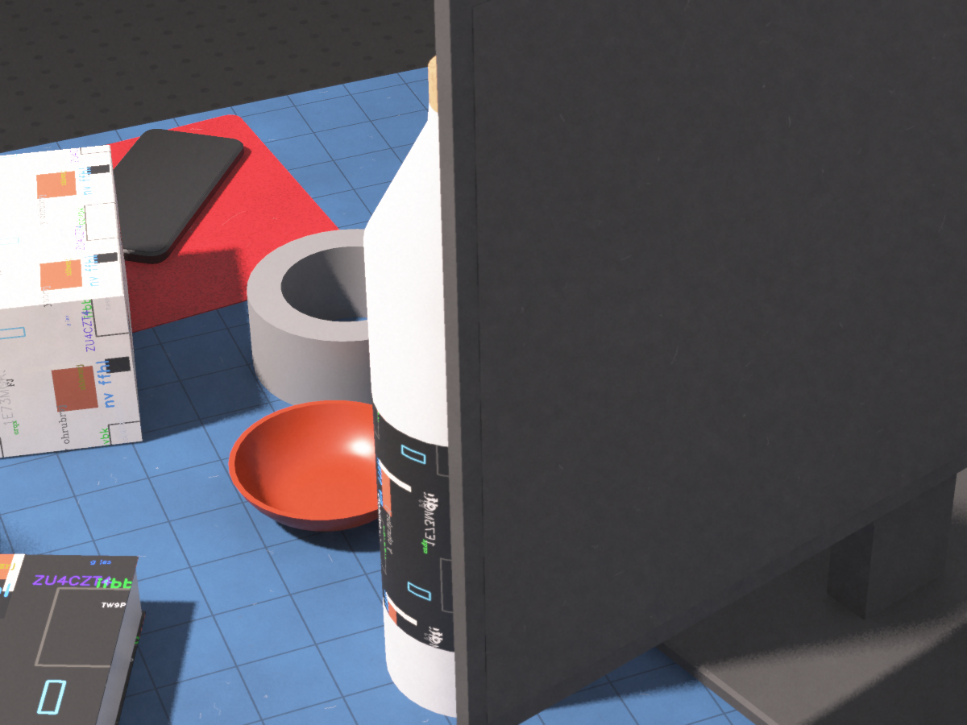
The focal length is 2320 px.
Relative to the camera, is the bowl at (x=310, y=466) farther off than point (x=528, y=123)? Yes
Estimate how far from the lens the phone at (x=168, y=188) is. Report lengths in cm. About 143.5 cm
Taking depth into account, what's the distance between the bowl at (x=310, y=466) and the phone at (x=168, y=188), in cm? About 29.7 cm
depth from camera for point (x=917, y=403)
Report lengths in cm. About 101.9 cm
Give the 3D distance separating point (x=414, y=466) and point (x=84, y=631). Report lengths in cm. About 18.7 cm
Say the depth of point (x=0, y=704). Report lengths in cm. About 102.0 cm
